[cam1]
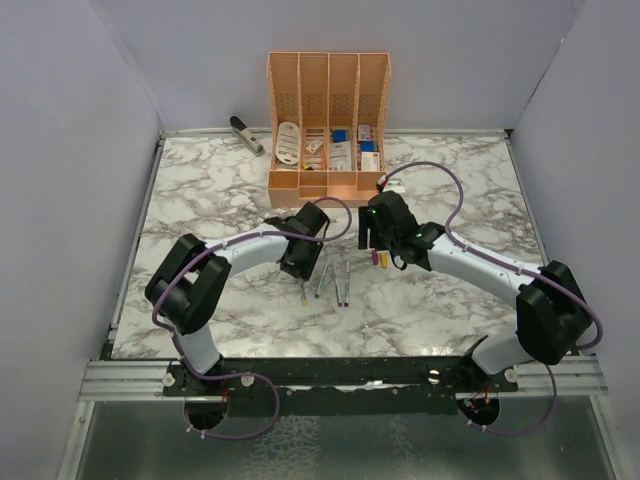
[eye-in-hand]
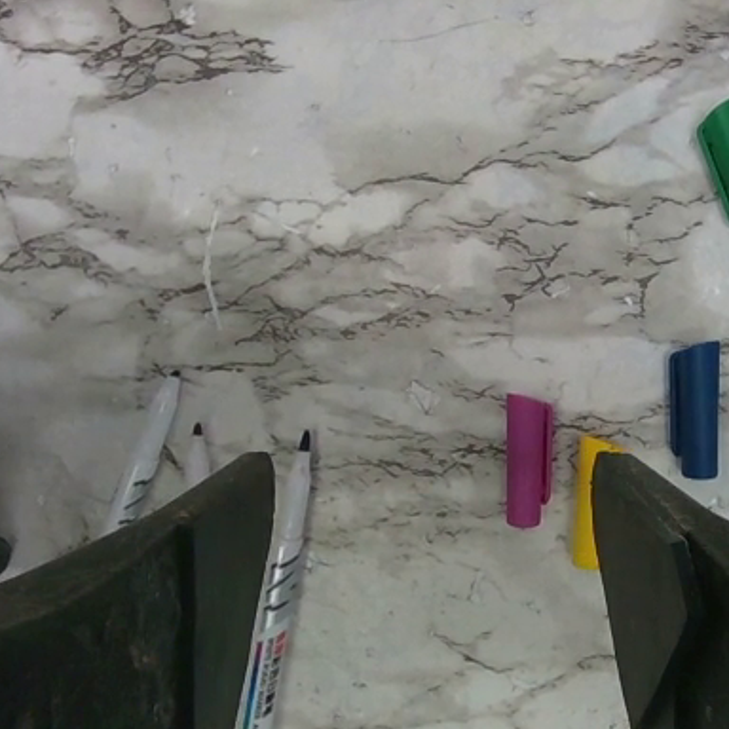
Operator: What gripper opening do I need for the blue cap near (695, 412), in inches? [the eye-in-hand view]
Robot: 0.6 inches
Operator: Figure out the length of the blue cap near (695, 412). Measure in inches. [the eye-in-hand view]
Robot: 1.6 inches
